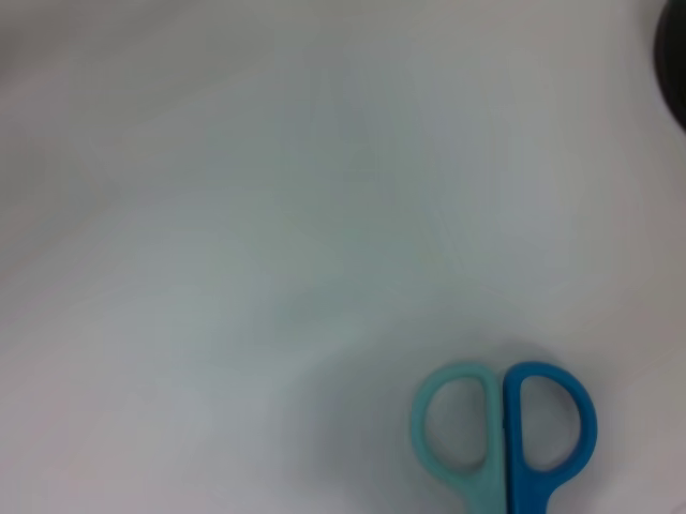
**From this vantage point, how far off is point (x=562, y=132) (centimetres)?**
21.0 cm

**In three-dimensional space, how far apart are point (x=295, y=275) and point (x=271, y=272) (centimetres)?**
0.8 cm

**If I'm looking through this camera, how far away is point (x=414, y=258) (centimetres)?**
20.5 cm

